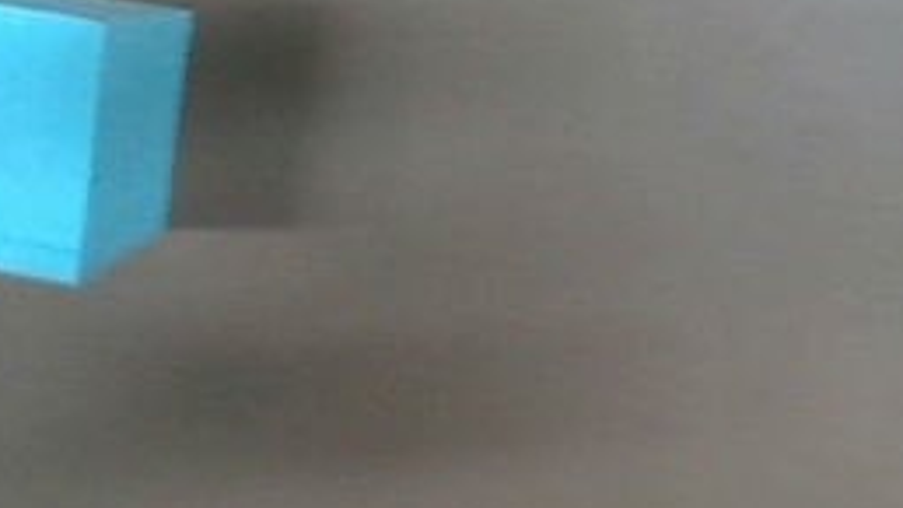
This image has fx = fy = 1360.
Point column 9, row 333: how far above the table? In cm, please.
0.0 centimeters.
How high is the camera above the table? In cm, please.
33.9 centimeters.
